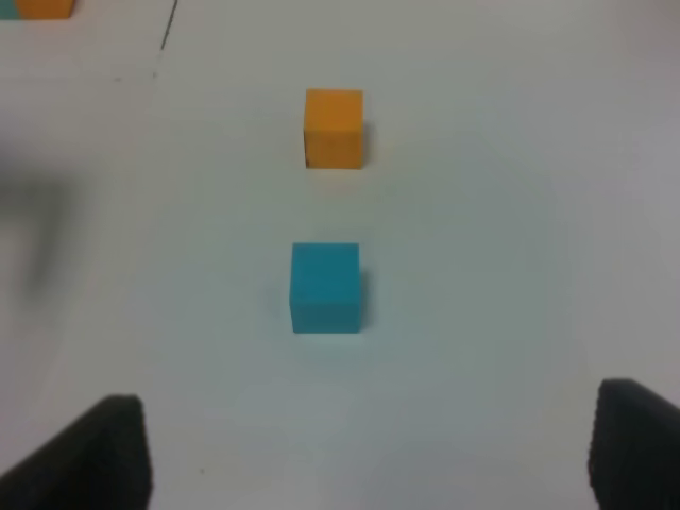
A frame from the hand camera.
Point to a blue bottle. There isn't a blue bottle in this view.
